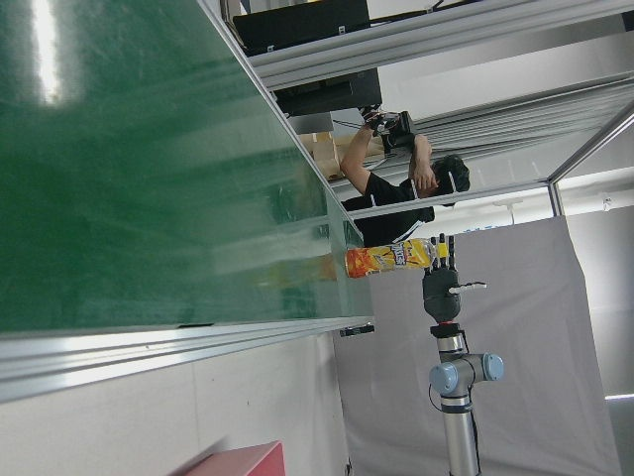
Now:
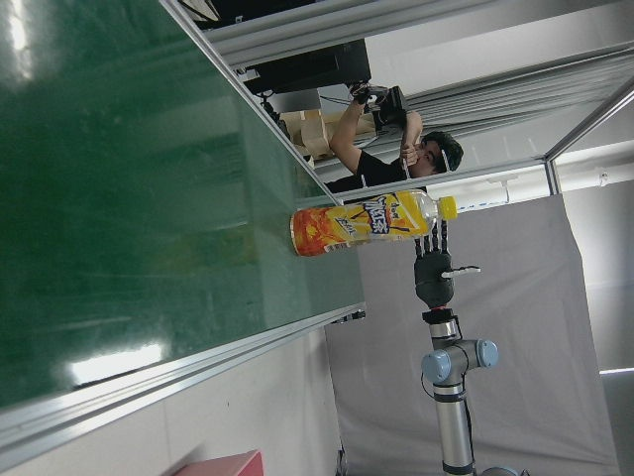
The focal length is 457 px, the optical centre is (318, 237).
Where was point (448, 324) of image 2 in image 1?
[455, 338]
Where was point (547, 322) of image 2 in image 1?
[551, 340]
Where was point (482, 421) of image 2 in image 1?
[489, 437]
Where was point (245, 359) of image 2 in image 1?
[281, 340]
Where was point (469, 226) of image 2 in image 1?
[475, 244]
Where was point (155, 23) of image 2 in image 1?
[219, 53]
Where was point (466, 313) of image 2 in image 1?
[472, 330]
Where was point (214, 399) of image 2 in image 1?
[235, 397]
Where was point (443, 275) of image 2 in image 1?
[450, 290]
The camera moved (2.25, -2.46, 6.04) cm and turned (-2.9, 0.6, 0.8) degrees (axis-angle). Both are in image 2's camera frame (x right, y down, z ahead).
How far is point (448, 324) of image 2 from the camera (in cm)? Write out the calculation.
Match in image 1: (455, 338)
Lens distortion: small
Corrected for the turn = (455, 338) rotated by (2.9, -0.6, -0.8) degrees = (450, 312)
Parallax in y = 312 - 324 = -12 px
Pixels from centre = 312 - 237 = 75 px
Depth = (focal length * move down - pixels from centre * move ahead) / parallax = (457 * (-2.46) - 75 * 6.04) / (-12) = (-1124.22 - 453) / (-12) = -1577.22 / (-12) = 131.4 cm
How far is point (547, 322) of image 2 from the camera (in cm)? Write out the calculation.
Match in image 1: (551, 340)
Lens distortion: small
Corrected for the turn = (551, 340) rotated by (2.9, -0.6, -0.8) degrees = (544, 312)
Parallax in y = 312 - 322 = -10 px
Pixels from centre = 312 - 237 = 75 px
Depth = (focal length * move down - pixels from centre * move ahead) / parallax = (457 * (-2.46) - 75 * 6.04) / (-10) = (-1124.22 - 453) / (-10) = -1577.22 / (-10) = 157.7 cm
